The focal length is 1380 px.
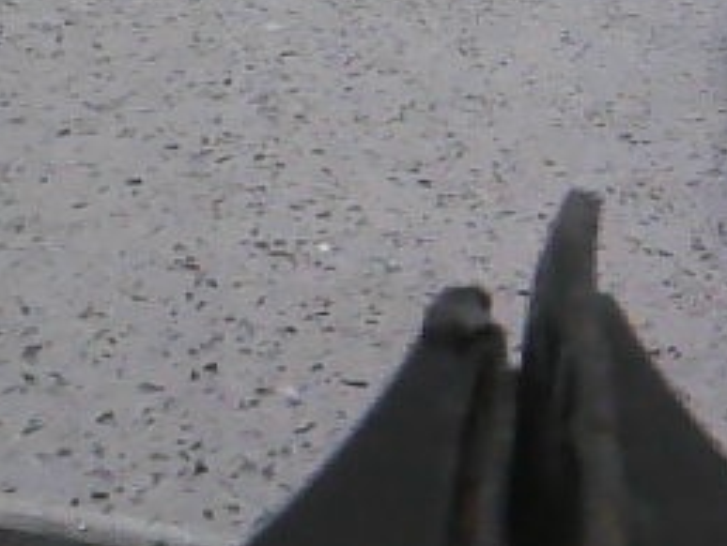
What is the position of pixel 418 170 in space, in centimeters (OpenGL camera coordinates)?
(1.1, 2.0, -27.6)

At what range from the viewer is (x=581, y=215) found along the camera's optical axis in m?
0.136

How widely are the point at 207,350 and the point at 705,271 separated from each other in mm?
93

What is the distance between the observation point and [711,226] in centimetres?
26.8

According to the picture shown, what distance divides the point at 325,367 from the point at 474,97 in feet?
0.320

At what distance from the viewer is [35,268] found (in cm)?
24.1

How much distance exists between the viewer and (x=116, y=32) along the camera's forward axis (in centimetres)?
31.1

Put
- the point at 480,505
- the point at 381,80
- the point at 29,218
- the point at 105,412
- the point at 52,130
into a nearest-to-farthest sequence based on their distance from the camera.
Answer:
1. the point at 480,505
2. the point at 105,412
3. the point at 29,218
4. the point at 52,130
5. the point at 381,80

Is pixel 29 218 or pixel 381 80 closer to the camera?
pixel 29 218

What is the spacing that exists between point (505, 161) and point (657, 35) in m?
0.080

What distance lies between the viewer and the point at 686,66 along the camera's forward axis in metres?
0.324

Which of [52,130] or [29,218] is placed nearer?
[29,218]

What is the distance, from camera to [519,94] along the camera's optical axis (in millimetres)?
305

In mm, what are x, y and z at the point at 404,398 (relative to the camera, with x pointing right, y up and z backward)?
(3, -9, -100)

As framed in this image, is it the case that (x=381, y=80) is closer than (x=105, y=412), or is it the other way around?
(x=105, y=412)

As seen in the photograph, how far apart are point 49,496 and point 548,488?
11.6 cm

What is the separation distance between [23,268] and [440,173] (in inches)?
3.18

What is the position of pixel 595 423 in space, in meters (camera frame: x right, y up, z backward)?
(0.016, -0.010, -0.094)

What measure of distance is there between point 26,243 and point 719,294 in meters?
0.122

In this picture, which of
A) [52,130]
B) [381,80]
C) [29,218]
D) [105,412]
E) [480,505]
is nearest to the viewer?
[480,505]

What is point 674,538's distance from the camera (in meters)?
0.079

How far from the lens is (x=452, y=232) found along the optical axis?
0.259 m

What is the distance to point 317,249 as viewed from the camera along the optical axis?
25.1 centimetres
